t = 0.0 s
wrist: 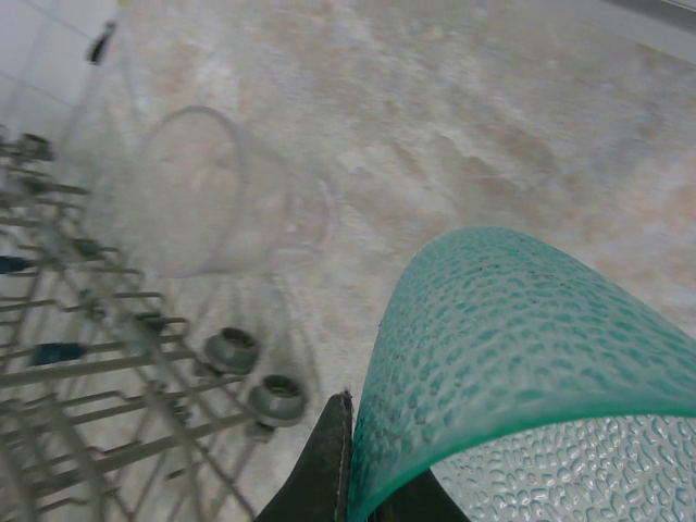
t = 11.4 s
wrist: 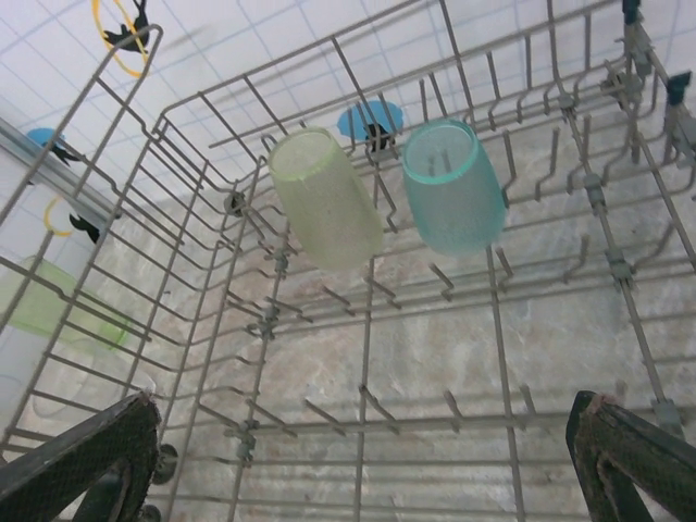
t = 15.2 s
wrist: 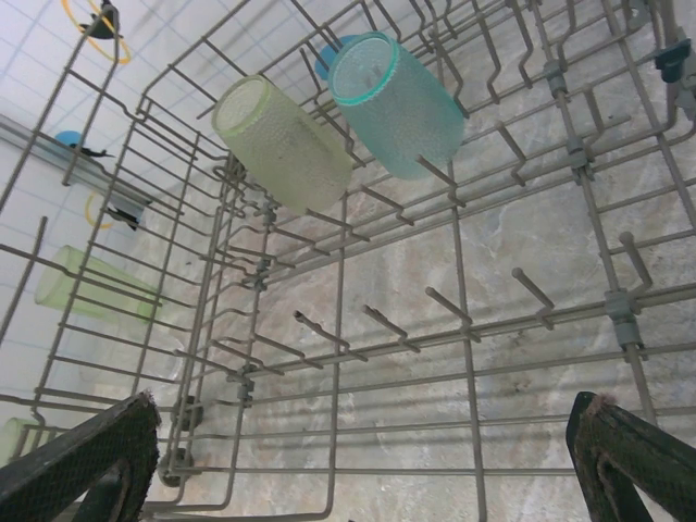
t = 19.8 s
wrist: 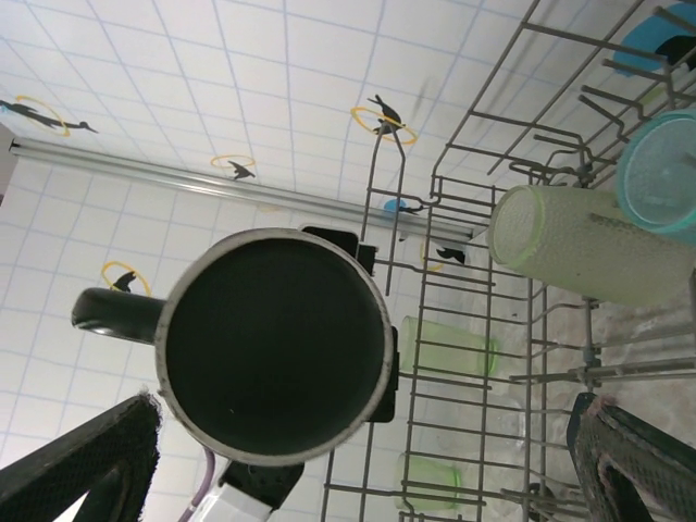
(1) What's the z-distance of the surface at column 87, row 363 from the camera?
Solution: 0.809 metres
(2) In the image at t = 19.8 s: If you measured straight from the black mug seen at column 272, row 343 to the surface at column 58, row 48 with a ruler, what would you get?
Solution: 0.615 metres
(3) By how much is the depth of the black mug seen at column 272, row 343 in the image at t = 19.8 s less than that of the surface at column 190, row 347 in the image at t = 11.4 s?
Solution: 0.359 metres
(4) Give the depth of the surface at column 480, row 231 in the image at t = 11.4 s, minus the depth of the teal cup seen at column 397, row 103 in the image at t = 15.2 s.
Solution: 0.045 metres
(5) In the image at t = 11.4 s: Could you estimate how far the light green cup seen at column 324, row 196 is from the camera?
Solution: 0.326 metres
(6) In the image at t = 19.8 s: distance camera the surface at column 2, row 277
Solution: 0.818 metres
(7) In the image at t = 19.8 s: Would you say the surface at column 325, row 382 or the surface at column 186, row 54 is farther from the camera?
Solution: the surface at column 186, row 54
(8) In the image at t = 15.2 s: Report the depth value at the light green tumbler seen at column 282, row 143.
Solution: 0.332 metres
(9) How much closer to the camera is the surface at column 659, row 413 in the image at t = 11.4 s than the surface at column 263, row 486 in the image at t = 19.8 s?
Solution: 0.108 metres
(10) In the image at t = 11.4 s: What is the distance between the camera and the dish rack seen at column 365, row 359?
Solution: 0.389 metres
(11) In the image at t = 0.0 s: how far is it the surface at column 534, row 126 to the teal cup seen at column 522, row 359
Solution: 0.178 metres
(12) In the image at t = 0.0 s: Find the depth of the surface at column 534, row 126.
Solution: 0.211 metres
